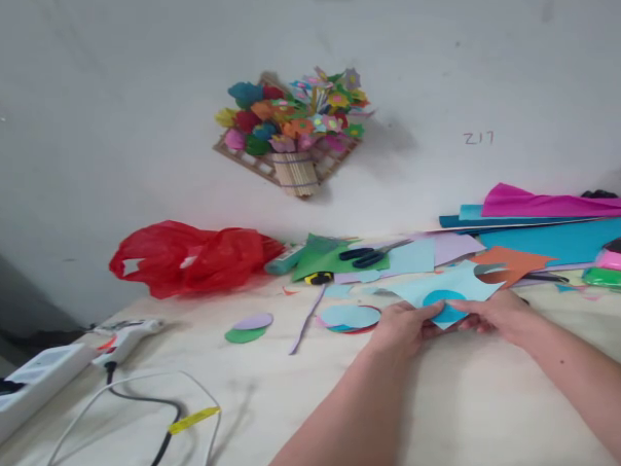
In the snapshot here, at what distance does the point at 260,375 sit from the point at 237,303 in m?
0.244

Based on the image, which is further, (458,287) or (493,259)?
(493,259)

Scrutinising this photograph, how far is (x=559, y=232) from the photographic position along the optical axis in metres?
0.556

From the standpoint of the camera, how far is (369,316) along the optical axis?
0.455 m

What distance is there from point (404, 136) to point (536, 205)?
0.355 metres

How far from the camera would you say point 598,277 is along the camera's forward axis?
14.63 inches

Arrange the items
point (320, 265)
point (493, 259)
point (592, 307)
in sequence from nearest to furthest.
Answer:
point (592, 307) < point (493, 259) < point (320, 265)

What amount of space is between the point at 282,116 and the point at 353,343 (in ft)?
1.885

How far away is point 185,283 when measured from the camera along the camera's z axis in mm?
665

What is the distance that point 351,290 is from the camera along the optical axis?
565 mm

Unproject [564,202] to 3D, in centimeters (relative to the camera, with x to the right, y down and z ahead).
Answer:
(55.6, -10.3, 61.8)

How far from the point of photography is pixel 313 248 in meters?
0.805

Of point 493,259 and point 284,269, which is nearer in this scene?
point 493,259

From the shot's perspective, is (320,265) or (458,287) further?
(320,265)

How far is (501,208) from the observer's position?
68.7cm

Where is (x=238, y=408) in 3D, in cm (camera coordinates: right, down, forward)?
(-8.0, 25.2, 35.2)

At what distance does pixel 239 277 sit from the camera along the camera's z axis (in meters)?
0.669

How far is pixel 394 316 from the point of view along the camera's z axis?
0.348m

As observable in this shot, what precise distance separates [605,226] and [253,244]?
28.38 inches

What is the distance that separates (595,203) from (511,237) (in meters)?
0.231

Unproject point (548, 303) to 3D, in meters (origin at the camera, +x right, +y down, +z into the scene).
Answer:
(0.329, 0.127, 0.371)

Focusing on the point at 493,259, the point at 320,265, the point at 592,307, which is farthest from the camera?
the point at 320,265

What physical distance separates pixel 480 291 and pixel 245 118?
624mm
